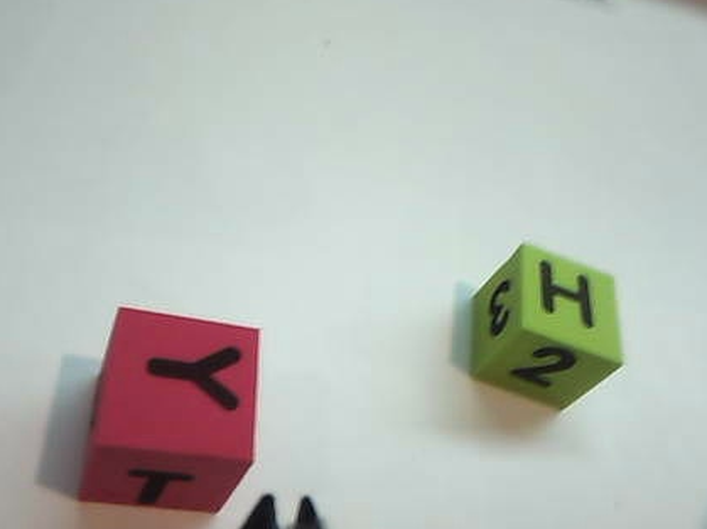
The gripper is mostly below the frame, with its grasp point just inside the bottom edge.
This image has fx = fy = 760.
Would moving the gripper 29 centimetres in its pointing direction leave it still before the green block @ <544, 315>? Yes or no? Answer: no
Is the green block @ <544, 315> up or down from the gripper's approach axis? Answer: down
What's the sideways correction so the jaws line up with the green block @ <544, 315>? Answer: 8.9 centimetres right
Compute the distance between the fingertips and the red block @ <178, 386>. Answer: 16.5 centimetres
